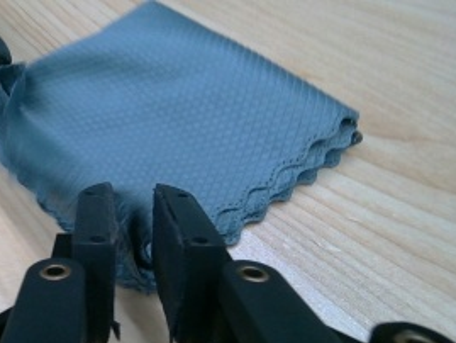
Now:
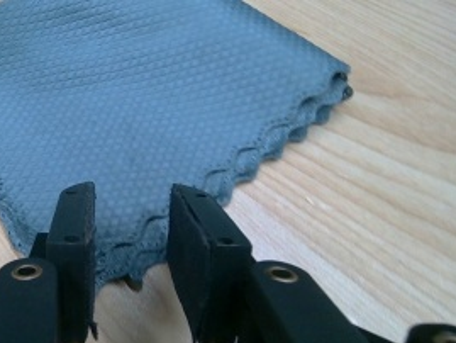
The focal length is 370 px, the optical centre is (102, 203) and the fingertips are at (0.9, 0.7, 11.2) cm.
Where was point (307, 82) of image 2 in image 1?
[317, 126]
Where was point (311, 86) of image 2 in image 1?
[321, 130]
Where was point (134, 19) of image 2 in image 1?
[156, 68]
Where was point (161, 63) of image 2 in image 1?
[180, 108]
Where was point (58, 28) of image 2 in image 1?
[88, 77]
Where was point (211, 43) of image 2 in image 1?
[226, 89]
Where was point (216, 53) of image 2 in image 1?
[230, 99]
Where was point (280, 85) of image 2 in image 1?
[291, 128]
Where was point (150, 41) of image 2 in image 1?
[170, 88]
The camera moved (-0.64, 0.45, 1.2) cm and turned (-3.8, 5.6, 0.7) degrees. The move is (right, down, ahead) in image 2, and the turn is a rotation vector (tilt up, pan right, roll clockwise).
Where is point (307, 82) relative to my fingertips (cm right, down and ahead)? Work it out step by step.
Match in image 1: (317, 126)
Lens distortion: small
With the camera's turn undone = (317, 126) rotated by (3.8, -5.6, -0.7) degrees = (273, 102)
Disparity in x = 273 - 307 = -34 px
Pixels from centre = 273 - 102 = 171 px
Depth = (focal length * move right - pixels from centre * move ahead) / disparity = (370 * (-0.64) - 171 * 1.2) / (-34) = (-236.8 - 205.2) / (-34) = -442 / (-34) = 13.0 cm
Right of the camera = (x - centre x) * depth / focal length = (307 - 102) * 13.0 / 370 = 7.2 cm
Down from the camera = (y - centre y) * depth / focal length = (82 - 203) * 13.0 / 370 = -4.3 cm
Offset = (right, down, depth) - fingertips = (7.2, -4.3, 13.0) - (0.9, 0.7, 11.2) = (6.3, -5.0, 1.8) cm
If I closed now, would that point be between the fingertips? no
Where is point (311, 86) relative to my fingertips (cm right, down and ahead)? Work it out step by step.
Match in image 1: (321, 130)
Lens distortion: small
With the camera's turn undone = (321, 130) rotated by (3.8, -5.6, -0.7) degrees = (277, 106)
Disparity in x = 277 - 311 = -34 px
Pixels from centre = 277 - 102 = 175 px
Depth = (focal length * move right - pixels from centre * move ahead) / disparity = (370 * (-0.64) - 175 * 1.2) / (-34) = (-236.8 - 210) / (-34) = -446.8 / (-34) = 13.1 cm
Right of the camera = (x - centre x) * depth / focal length = (311 - 102) * 13.1 / 370 = 7.4 cm
Down from the camera = (y - centre y) * depth / focal length = (86 - 203) * 13.1 / 370 = -4.1 cm
Offset = (right, down, depth) - fingertips = (7.4, -4.1, 13.1) - (0.9, 0.7, 11.2) = (6.5, -4.8, 1.9) cm
If I closed now, would that point be between the fingertips? no
